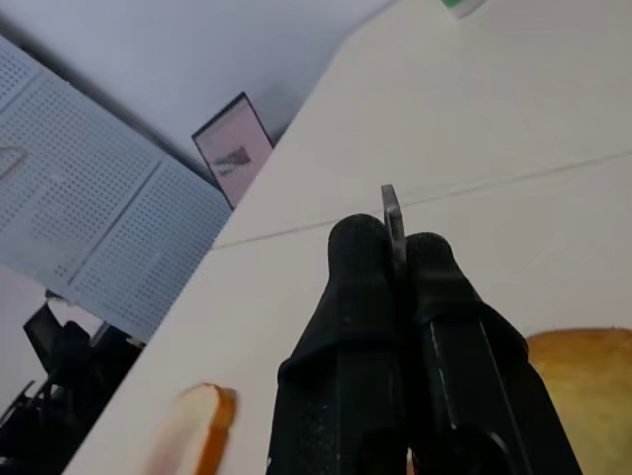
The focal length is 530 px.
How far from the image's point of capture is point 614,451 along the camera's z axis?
116 mm

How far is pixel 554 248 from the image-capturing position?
0.205 meters

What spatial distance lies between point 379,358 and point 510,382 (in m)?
0.017

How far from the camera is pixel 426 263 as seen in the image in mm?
84

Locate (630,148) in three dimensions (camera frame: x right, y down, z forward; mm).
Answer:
(127, -36, 204)

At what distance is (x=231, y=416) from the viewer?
13.37 inches

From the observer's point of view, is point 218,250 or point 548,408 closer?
point 548,408

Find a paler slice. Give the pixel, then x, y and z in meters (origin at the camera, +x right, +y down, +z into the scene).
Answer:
(188, 460), at (-0.076, 0.134, 0.321)

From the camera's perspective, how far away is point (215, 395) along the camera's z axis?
0.349 m

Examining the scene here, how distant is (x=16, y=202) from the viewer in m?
1.300

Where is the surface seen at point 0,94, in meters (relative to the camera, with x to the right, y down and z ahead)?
(-0.761, -0.347, 1.271)

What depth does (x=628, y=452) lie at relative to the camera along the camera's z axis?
4.50 inches

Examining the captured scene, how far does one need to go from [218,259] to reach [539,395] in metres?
0.582

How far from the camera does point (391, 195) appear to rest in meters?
0.103

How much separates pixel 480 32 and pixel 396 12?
0.281 metres

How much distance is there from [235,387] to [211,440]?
0.181 ft

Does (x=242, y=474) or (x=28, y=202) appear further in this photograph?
(x=28, y=202)

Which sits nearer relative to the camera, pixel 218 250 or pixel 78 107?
pixel 218 250
